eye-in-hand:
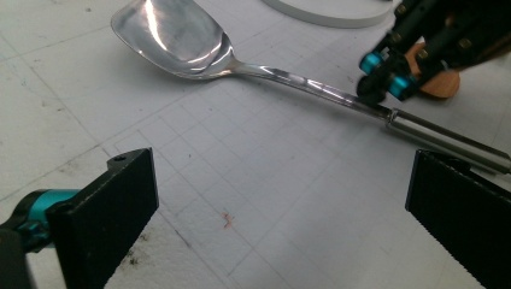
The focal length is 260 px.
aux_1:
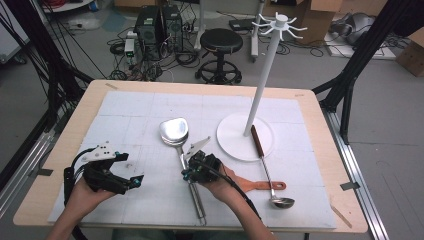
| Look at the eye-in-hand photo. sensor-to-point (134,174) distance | 7.9 cm. |
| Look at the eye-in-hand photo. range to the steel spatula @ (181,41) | 22.9 cm. |
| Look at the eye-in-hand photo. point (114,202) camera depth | 6.8 cm. |
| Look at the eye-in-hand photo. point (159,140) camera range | 19.2 cm. |
